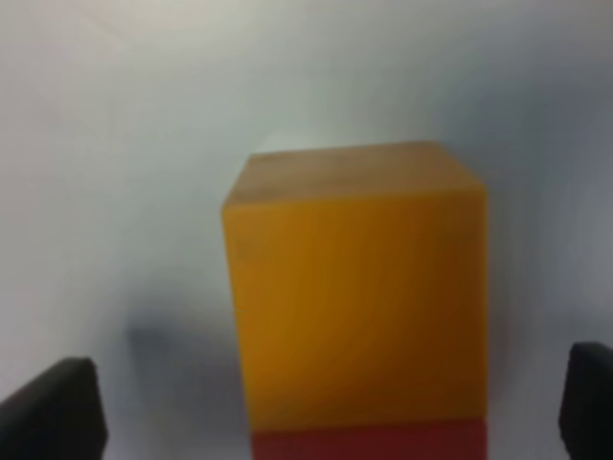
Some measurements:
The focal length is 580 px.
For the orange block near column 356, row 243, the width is 4.1 centimetres.
